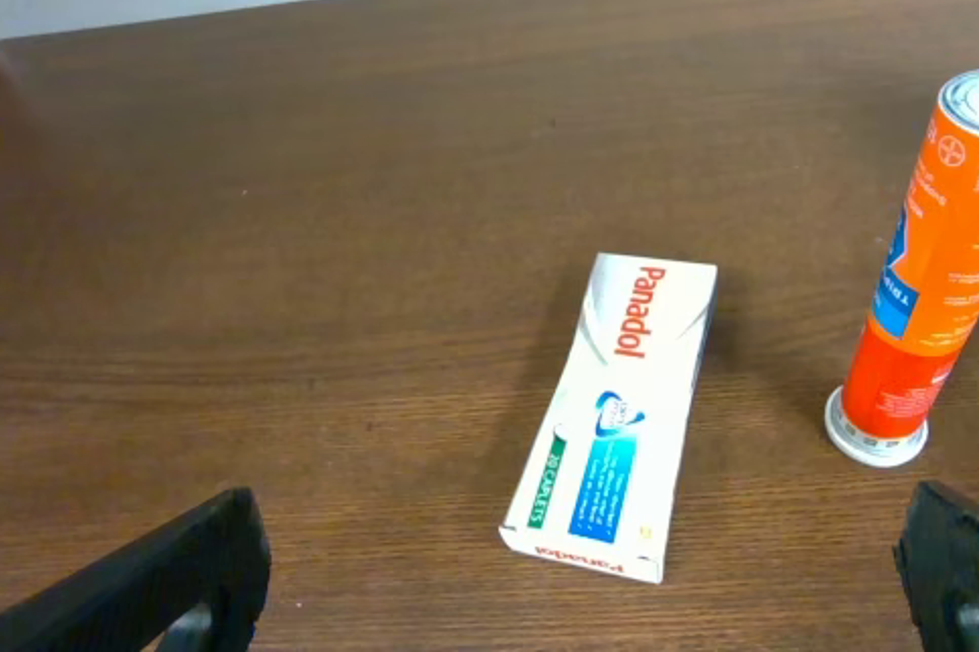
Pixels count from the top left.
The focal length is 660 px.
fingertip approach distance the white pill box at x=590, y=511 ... 8 centimetres
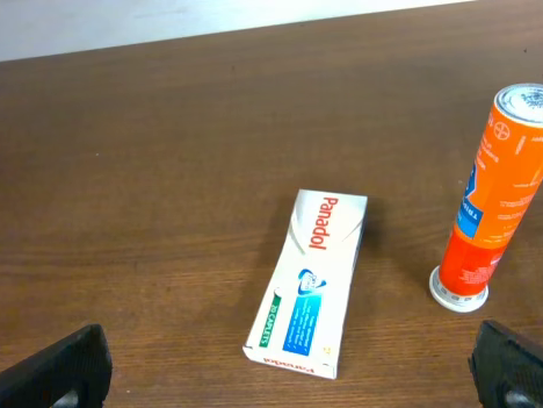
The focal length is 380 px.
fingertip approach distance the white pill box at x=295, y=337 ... 8 centimetres
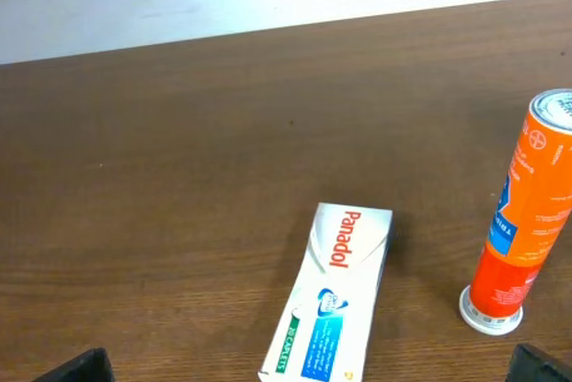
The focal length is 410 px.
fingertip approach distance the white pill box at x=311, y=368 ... 8 centimetres
